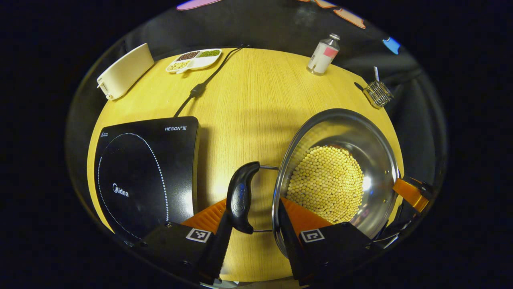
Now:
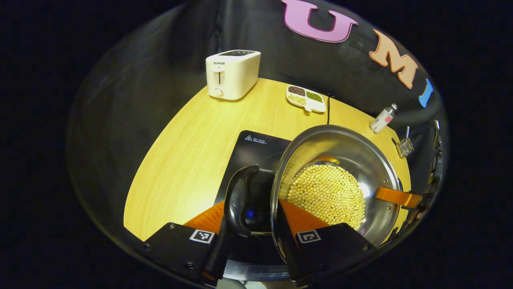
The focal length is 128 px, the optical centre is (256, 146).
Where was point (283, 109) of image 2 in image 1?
[159, 83]
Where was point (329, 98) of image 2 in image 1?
[238, 49]
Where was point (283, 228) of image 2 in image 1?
on the gripper
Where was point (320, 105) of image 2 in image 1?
[210, 59]
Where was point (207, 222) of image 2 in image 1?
on the gripper
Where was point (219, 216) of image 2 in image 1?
on the gripper
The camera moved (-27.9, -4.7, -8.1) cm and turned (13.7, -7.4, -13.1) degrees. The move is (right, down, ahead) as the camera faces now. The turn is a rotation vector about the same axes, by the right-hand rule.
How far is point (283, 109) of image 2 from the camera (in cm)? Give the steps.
In image 1: (159, 83)
Lens distortion: too large to triangulate
Depth ≈ 39.4 cm
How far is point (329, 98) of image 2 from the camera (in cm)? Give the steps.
In image 1: (238, 49)
Lens distortion: too large to triangulate
Depth ≈ 50.4 cm
